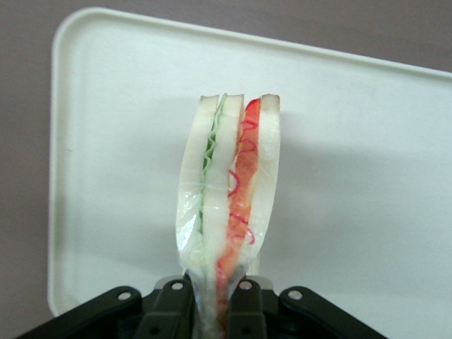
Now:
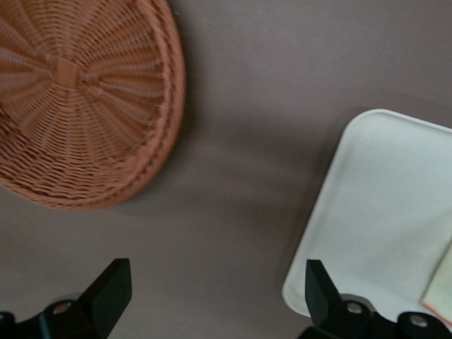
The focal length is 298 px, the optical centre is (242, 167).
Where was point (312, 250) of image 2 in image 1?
[79, 239]
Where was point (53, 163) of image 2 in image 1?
out of view
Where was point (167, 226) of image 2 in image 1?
out of view
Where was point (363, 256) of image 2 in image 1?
[149, 236]
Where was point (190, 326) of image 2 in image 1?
out of view
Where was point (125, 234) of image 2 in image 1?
out of view
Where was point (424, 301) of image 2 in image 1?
hidden
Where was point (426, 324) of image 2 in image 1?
on the gripper
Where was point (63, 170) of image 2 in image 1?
out of view
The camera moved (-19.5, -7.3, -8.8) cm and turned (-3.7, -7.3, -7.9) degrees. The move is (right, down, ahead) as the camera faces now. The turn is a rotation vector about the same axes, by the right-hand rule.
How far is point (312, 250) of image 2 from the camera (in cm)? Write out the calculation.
In image 1: (79, 239)
Lens distortion: small
Corrected for the turn = (79, 239) rotated by (3.7, 7.3, 7.9) degrees = (120, 196)
Shift in x = 120 - 312 = -192 px
Pixels from centre = 120 - 242 = -122 px
Depth = (focal length * move right - pixels from centre * move ahead) / shift = (298 * (-19.5) - (-122) * (-8.8)) / (-192) = (-5811 - 1073.6) / (-192) = -6884.6 / (-192) = 35.9 cm
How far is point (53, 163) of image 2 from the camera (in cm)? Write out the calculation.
In image 1: out of view, so can't triangulate
Depth ≈ 35.7 cm
